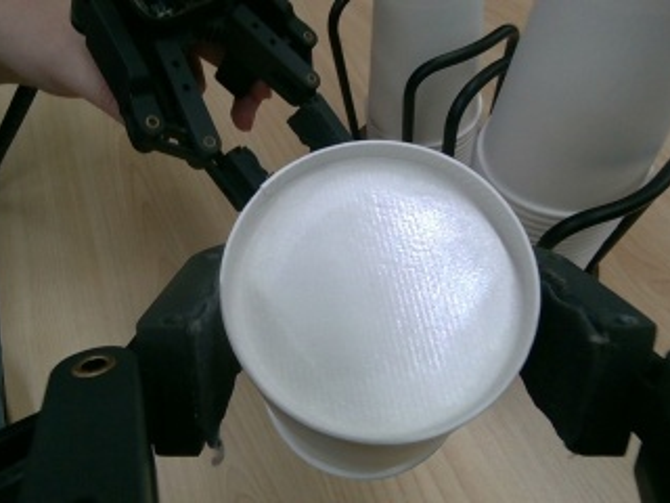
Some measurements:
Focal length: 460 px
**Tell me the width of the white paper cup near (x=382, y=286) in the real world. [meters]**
Approx. 0.053 m.

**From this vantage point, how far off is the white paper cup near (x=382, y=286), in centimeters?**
Approx. 7.9 cm.

